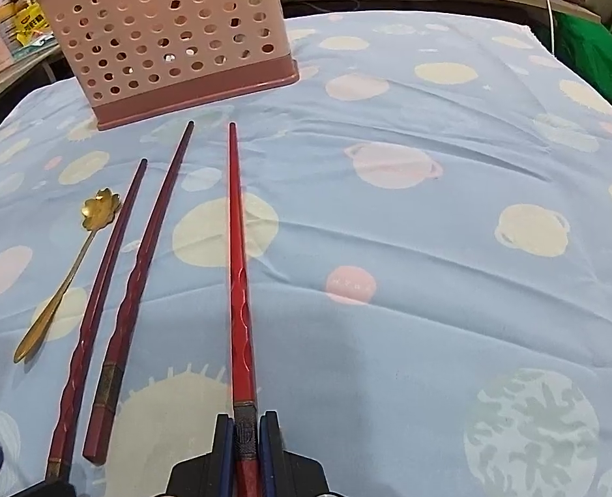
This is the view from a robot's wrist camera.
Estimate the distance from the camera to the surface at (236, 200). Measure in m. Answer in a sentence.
Measured from the camera, the surface at (236, 200) is 0.204 m away.
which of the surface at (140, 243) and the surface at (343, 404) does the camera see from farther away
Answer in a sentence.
Between the surface at (140, 243) and the surface at (343, 404), the greater distance from the camera belongs to the surface at (140, 243).
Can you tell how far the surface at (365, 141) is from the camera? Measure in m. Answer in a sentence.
Measured from the camera, the surface at (365, 141) is 0.231 m away.
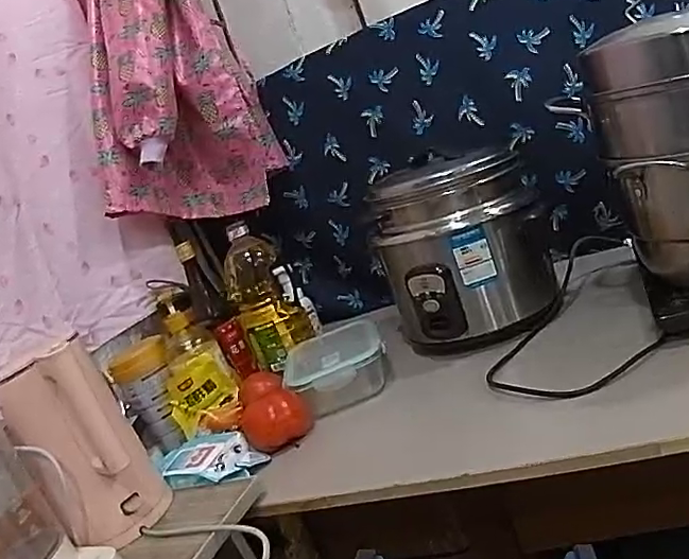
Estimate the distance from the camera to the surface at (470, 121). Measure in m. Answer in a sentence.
Measured from the camera, the surface at (470, 121) is 1.100 m away.
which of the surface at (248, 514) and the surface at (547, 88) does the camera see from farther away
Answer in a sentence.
Between the surface at (248, 514) and the surface at (547, 88), the greater distance from the camera belongs to the surface at (547, 88).
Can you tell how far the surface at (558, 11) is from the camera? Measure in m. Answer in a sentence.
Measured from the camera, the surface at (558, 11) is 0.979 m away.
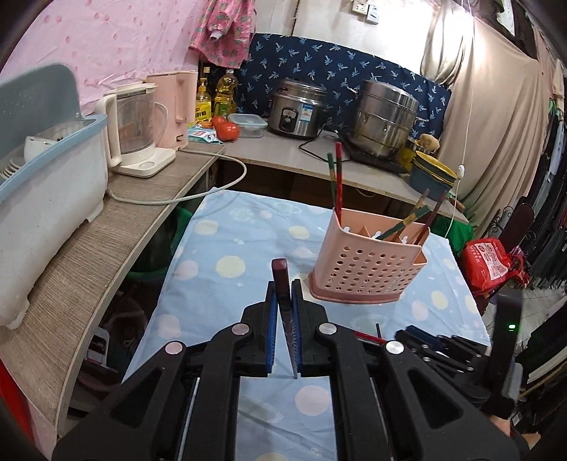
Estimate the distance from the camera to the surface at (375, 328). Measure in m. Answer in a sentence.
Measured from the camera, the surface at (375, 328) is 0.319 m away.
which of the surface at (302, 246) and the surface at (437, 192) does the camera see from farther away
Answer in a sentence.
Between the surface at (302, 246) and the surface at (437, 192), the greater distance from the camera belongs to the surface at (437, 192).
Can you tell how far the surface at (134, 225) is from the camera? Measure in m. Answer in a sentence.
Measured from the camera, the surface at (134, 225) is 0.315 m away.
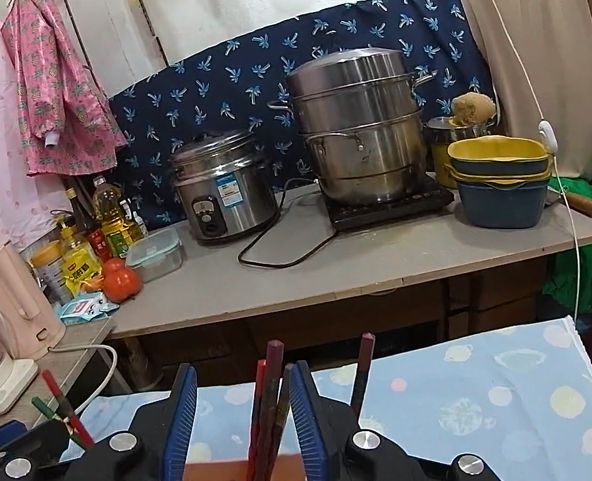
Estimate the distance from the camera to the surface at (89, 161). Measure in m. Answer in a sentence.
Measured from the camera, the surface at (89, 161) is 1.015 m away.
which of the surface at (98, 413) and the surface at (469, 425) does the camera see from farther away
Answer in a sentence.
Between the surface at (98, 413) and the surface at (469, 425), the greater distance from the camera belongs to the surface at (98, 413).
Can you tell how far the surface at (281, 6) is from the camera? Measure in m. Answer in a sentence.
Measured from the camera, the surface at (281, 6) is 0.986 m away.
